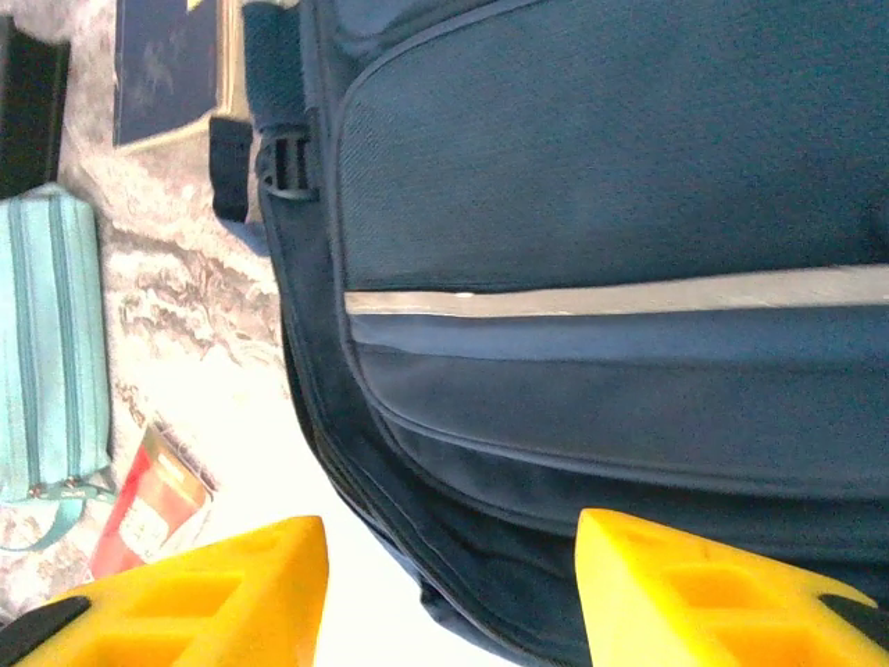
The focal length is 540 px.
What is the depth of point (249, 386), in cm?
33.8
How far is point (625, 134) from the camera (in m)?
0.174
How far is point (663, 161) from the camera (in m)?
0.168
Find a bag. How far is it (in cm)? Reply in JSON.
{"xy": [53, 388], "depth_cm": 37.7}
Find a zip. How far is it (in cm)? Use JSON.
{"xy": [20, 257], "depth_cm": 38.3}
